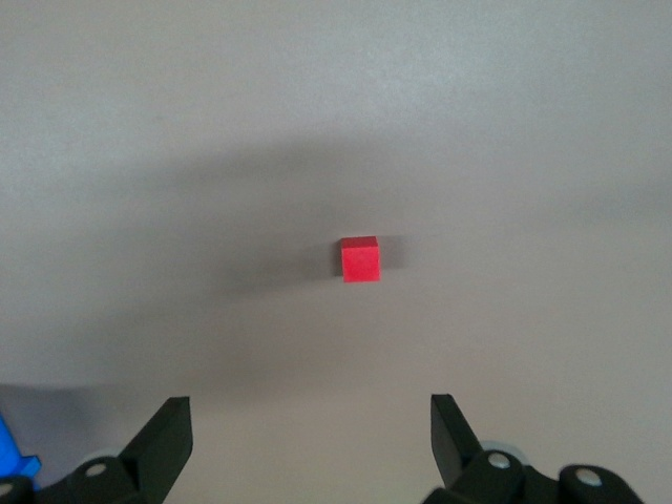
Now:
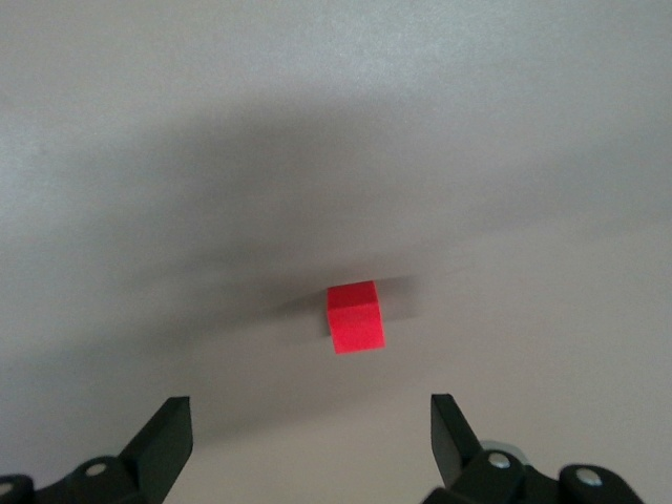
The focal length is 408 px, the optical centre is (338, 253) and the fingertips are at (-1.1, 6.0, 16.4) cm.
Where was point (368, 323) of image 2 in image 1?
[370, 261]
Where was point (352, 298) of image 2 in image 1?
[360, 243]
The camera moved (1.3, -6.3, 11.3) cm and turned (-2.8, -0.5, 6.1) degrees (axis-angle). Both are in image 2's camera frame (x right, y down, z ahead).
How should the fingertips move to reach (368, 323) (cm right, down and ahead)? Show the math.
In image 1: (370, 261)
Lens distortion: small
Without the rotation = (370, 261) rotated by (2.8, 0.5, -6.1) degrees = (373, 237)
Disparity in y = 237 - 323 = -86 px
Pixels from centre = 237 - 253 = -16 px
Depth = (focal length * move down - pixels from centre * move ahead) / disparity = (408 * (-6.3) - (-16) * 11.3) / (-86) = (-2570.4 - (-180.8)) / (-86) = -2389.6 / (-86) = 27.8 cm
Right of the camera = (x - centre x) * depth / focal length = (368 - 338) * 27.8 / 408 = 2.0 cm
Down from the camera = (y - centre y) * depth / focal length = (323 - 253) * 27.8 / 408 = 4.8 cm
Offset = (right, down, depth) - fingertips = (2.0, 4.8, 27.8) - (-1.1, 6.0, 16.4) = (3.1, -1.2, 11.4) cm
Between the fingers? no
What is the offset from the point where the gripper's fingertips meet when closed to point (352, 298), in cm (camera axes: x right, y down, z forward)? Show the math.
In image 1: (360, 243)
Lens distortion: small
Without the rotation = (360, 243) rotated by (2.8, 0.5, -6.1) degrees = (361, 221)
Disparity in y = 221 - 298 = -77 px
Pixels from centre = 221 - 253 = -32 px
Depth = (focal length * move down - pixels from centre * move ahead) / disparity = (408 * (-6.3) - (-32) * 11.3) / (-77) = (-2570.4 - (-361.6)) / (-77) = -2208.8 / (-77) = 28.7 cm
Right of the camera = (x - centre x) * depth / focal length = (352 - 338) * 28.7 / 408 = 1.0 cm
Down from the camera = (y - centre y) * depth / focal length = (298 - 253) * 28.7 / 408 = 3.2 cm
Offset = (right, down, depth) - fingertips = (1.0, 3.2, 28.7) - (-1.1, 6.0, 16.4) = (2.1, -2.8, 12.3) cm
Between the fingers? no
